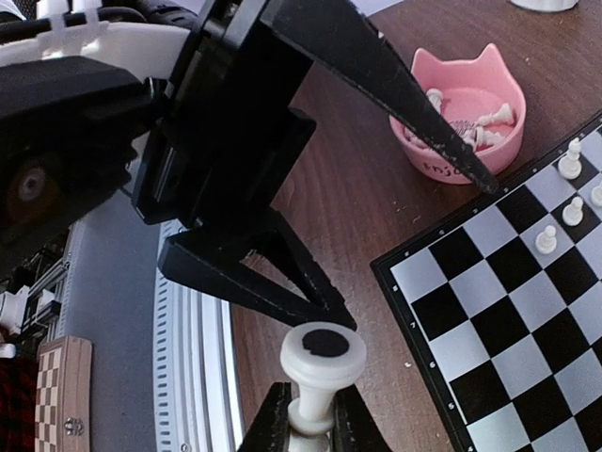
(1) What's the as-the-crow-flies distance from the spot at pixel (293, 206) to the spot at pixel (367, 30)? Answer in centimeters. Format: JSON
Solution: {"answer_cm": 27.4}
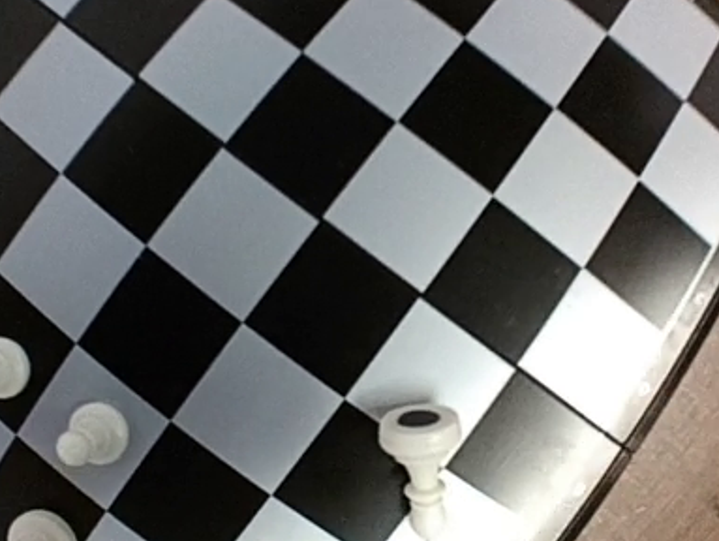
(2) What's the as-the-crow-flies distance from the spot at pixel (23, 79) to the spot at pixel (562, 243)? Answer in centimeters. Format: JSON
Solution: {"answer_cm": 15.6}
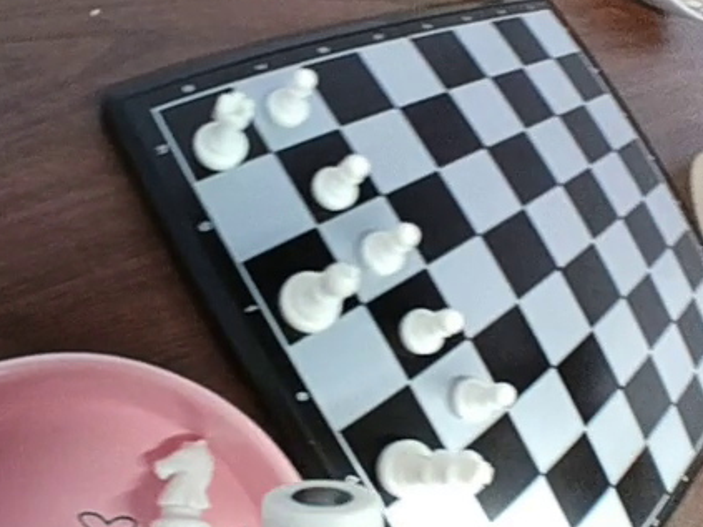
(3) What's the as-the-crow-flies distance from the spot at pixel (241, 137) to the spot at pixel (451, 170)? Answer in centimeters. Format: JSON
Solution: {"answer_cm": 9.1}
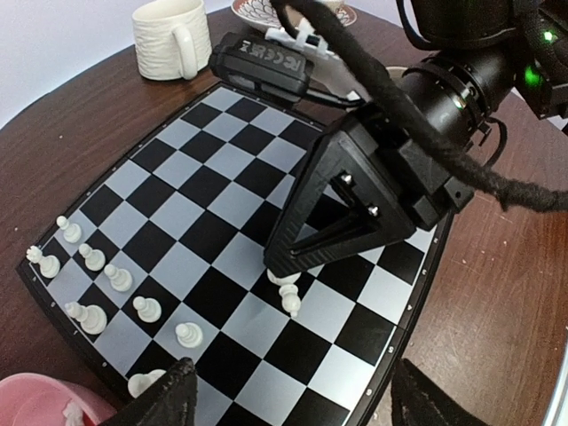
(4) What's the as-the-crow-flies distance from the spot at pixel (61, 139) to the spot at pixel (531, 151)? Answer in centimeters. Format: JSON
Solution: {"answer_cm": 62.1}
